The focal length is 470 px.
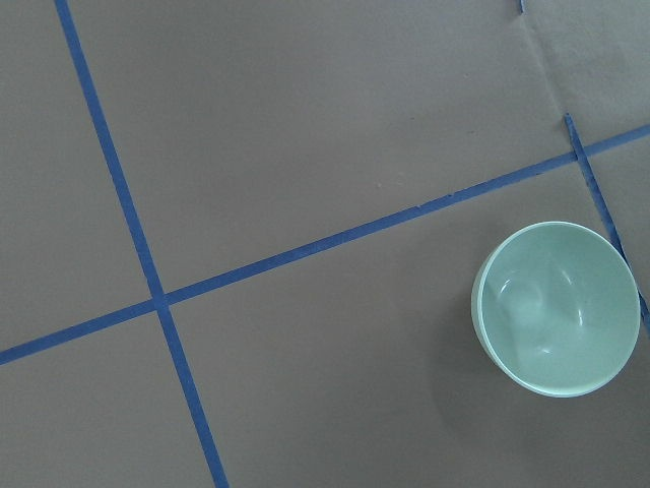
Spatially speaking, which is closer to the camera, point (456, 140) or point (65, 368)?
point (65, 368)

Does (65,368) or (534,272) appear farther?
(534,272)

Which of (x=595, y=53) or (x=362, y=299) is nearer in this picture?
(x=362, y=299)

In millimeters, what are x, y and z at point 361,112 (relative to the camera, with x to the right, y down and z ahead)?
(32, -121, 425)

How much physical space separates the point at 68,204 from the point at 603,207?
476 mm

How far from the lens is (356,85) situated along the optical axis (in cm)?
42.7

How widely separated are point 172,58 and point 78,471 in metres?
0.346

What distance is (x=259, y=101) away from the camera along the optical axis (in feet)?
1.363

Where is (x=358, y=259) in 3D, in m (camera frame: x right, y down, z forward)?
(0.028, 0.011, 0.410)

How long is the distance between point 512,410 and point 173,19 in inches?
17.83

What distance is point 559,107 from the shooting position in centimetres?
44.9

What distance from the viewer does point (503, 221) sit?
43.0 centimetres

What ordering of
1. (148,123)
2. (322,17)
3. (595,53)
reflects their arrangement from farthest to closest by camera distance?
(595,53)
(322,17)
(148,123)

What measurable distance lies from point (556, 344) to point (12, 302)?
451 mm

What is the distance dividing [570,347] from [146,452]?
36.1 centimetres

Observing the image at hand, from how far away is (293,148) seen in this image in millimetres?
414

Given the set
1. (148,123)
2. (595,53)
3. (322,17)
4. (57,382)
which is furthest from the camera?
(595,53)

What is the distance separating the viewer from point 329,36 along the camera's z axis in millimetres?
429

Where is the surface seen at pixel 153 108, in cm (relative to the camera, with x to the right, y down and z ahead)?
(-14.7, -11.8, 40.4)

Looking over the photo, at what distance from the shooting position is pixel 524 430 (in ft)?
1.350

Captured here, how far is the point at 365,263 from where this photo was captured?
41.1cm

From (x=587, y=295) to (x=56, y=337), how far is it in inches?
17.39

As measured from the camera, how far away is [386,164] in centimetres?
42.3
